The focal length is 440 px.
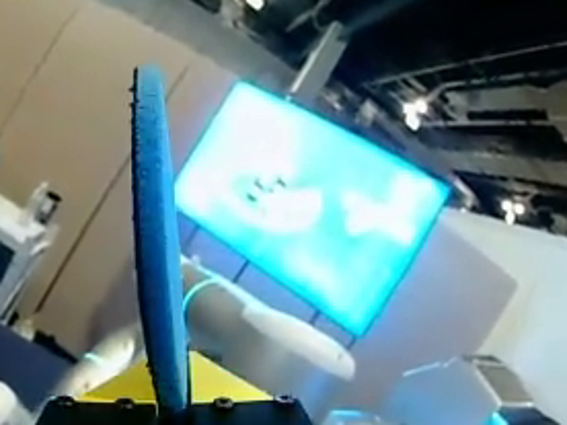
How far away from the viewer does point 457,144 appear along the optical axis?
7127mm

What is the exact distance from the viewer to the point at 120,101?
214.8 cm

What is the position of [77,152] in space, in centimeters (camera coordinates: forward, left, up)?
(212.4, 109.7, 31.9)

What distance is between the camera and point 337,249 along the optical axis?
1652 millimetres

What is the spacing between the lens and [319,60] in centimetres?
612.9

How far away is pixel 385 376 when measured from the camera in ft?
8.114

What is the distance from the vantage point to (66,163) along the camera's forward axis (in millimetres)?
2117

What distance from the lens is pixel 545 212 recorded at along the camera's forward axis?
676.5cm

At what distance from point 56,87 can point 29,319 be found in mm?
1352

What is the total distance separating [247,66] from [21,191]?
5.700 m

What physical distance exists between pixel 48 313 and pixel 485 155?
6.868m

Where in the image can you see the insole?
[157, 241]

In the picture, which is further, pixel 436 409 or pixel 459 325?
pixel 459 325

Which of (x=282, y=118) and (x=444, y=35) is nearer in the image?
(x=282, y=118)

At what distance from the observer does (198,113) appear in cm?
221.2

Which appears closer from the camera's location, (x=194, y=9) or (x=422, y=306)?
(x=422, y=306)

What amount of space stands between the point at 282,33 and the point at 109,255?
5983mm

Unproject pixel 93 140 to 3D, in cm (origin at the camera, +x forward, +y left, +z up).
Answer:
(213.6, 100.5, 38.5)
